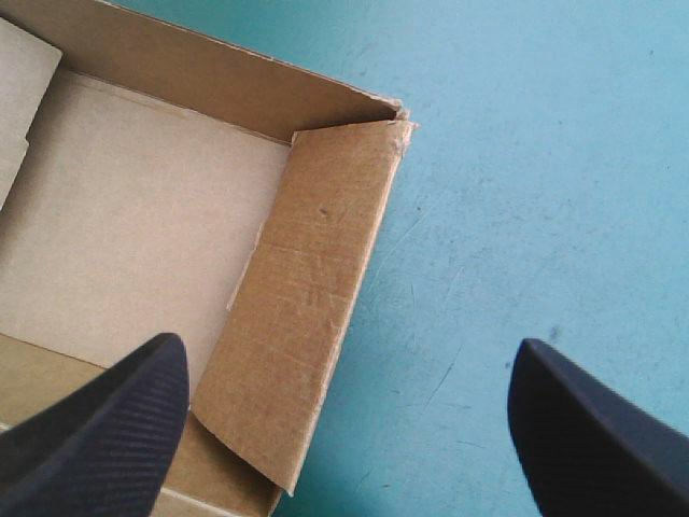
0.8 m: is the spot at pixel (253, 203) farther than that from the camera?
A) No
B) Yes
A) No
0.66 m: is the spot at pixel (658, 371) farther than that from the camera?
A) No
B) Yes
A) No
0.5 m: is the spot at pixel (278, 355) farther than that from the camera?
A) No
B) Yes
A) No
0.3 m: is the spot at pixel (196, 180) farther than that from the camera?
A) No
B) Yes
B) Yes
0.57 m: is the spot at pixel (385, 37) farther than that from the camera?
A) Yes
B) No
B) No
0.27 m: is the spot at pixel (434, 375) farther than that from the camera?
A) No
B) Yes
B) Yes
what depth is the spot at pixel (252, 445) at
A) 0.237 m
B) 0.479 m
A) 0.237 m
Say how far the spot at pixel (253, 203) is from the spot at pixel (278, 355).
A) 0.072 m
B) 0.039 m
C) 0.134 m
C) 0.134 m
